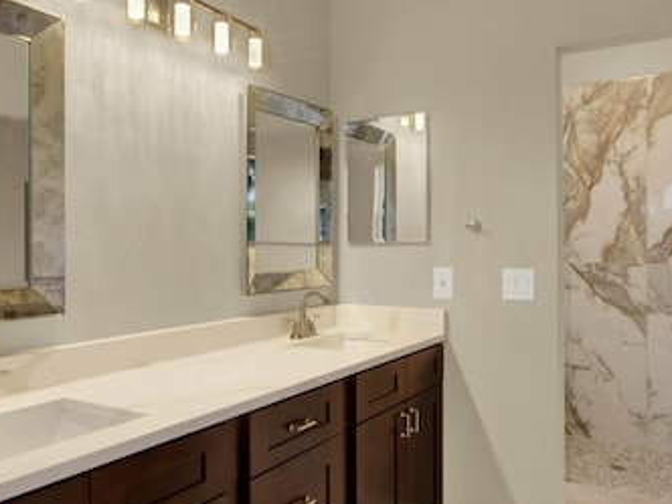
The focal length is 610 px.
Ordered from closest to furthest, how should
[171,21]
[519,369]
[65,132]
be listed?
[65,132] < [171,21] < [519,369]

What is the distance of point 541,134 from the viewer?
242 cm

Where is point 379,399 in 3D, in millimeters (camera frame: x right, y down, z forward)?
(154, 522, 2173)

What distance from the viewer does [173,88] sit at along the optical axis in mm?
2106

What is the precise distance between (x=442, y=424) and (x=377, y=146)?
126 centimetres

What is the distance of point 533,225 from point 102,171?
161cm

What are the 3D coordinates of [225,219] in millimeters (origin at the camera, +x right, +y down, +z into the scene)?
(-417, -123, 2320)

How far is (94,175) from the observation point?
1835mm

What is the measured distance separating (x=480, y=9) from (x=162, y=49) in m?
1.33

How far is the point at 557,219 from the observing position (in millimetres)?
2414

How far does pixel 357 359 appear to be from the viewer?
206cm

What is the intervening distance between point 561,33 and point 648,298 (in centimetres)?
217

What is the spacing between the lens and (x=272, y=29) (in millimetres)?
2571

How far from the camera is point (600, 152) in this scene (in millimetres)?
4022

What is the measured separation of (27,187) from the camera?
1.67m

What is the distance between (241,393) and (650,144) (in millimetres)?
3339

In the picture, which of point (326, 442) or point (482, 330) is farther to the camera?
point (482, 330)

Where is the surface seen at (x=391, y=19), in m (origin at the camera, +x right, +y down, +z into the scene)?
(0.25, -1.05, 2.77)

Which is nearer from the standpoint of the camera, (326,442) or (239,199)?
(326,442)

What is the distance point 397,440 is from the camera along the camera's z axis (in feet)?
7.50

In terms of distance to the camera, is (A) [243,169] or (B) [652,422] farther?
(B) [652,422]

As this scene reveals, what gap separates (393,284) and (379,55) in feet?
3.43

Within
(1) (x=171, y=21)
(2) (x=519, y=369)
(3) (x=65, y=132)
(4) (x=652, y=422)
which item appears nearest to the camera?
(3) (x=65, y=132)
